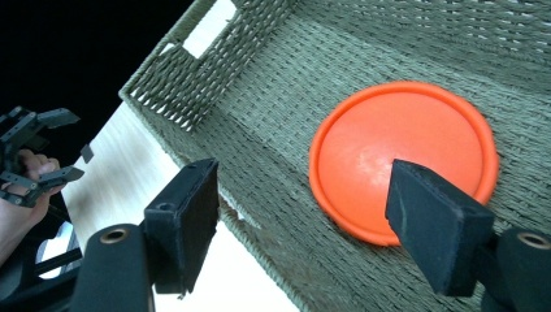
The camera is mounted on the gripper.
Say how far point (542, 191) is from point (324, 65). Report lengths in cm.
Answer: 23.4 centimetres
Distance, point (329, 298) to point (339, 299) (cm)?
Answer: 1.9 centimetres
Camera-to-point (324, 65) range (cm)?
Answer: 34.0 centimetres
